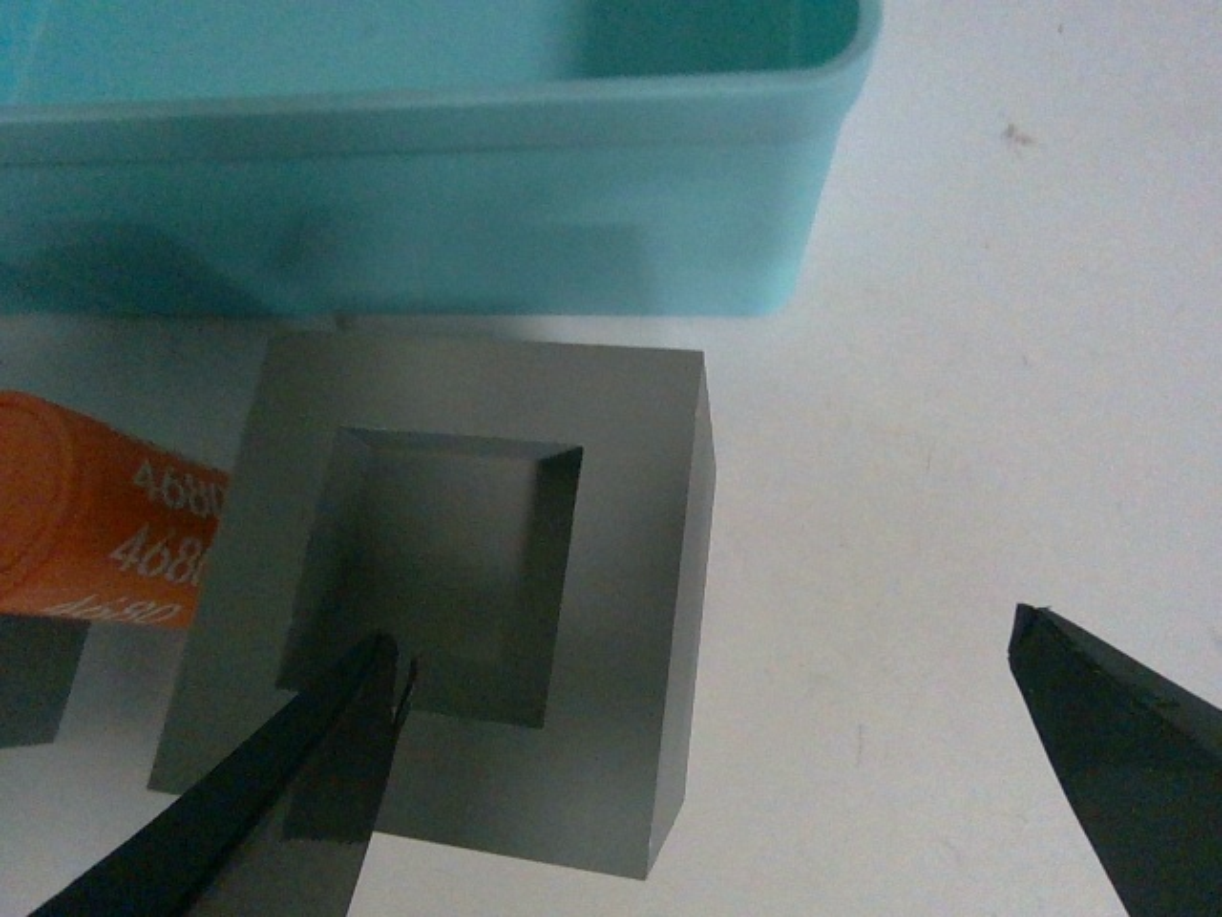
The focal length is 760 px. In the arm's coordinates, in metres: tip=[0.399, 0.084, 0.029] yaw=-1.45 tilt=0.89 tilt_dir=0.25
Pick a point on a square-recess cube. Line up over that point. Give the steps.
Square-recess cube: at (611, 575)
Spot straight below the gripper: (683, 661)
Gap right in the picture ≈ -0.011 m
Gap up in the picture ≈ 0.014 m
Picture right, in the arm's axes = (cos(yaw), sin(yaw)) = (cos(-1.45), sin(-1.45)) = (0.121, -0.993)
Picture up, in the arm's axes = (-sin(yaw), cos(yaw)) = (0.993, 0.121)
Move = gap right · picture right + gap up · picture up = -0.011 · (0.121, -0.993) + 0.014 · (0.993, 0.121) = (0.013, 0.013) m
Goal = tip + move = (0.399, 0.084) + (0.013, 0.013) = (0.412, 0.097) m
Length of the move = √(0.013² + 0.013²) = 0.018 m
Lined up before moving (within 0.02 m)? 0.018 < 0.02, so yes
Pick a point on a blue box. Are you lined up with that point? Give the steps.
Blue box: at (422, 213)
Spot straight below the gripper: (683, 661)
Gap right in the picture ≈ -0.059 m
Gap up in the picture ≈ 0.104 m
Picture right, in the arm's axes = (cos(yaw), sin(yaw)) = (cos(-1.45), sin(-1.45)) = (0.121, -0.993)
Picture up, in the arm's axes = (-sin(yaw), cos(yaw)) = (0.993, 0.121)
Move = gap right · picture right + gap up · picture up = -0.059 · (0.121, -0.993) + 0.104 · (0.993, 0.121) = (0.096, 0.071) m
Goal = tip + move = (0.399, 0.084) + (0.096, 0.071) = (0.495, 0.155) m
Length of the move = √(0.096² + 0.071²) = 0.119 m
Lined up (within 0.02 m)? 0.119 ≥ 0.02, so no
